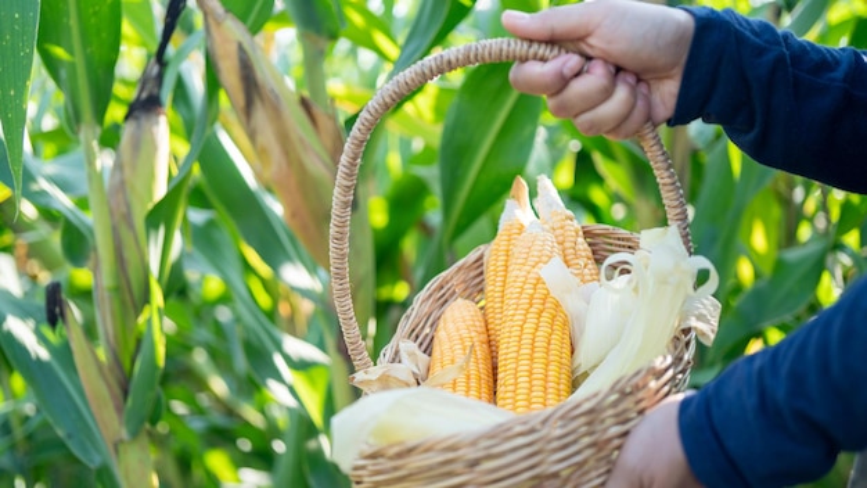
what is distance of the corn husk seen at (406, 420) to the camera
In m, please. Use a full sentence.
The camera sees the corn husk seen at (406, 420) at a depth of 1.045 m.

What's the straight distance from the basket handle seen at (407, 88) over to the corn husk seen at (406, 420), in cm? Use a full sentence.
The straight-line distance between the basket handle seen at (407, 88) and the corn husk seen at (406, 420) is 28.0 cm.

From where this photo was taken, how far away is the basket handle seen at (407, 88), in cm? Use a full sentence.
The basket handle seen at (407, 88) has a depth from the camera of 118.8 cm.

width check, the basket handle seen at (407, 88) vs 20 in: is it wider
no

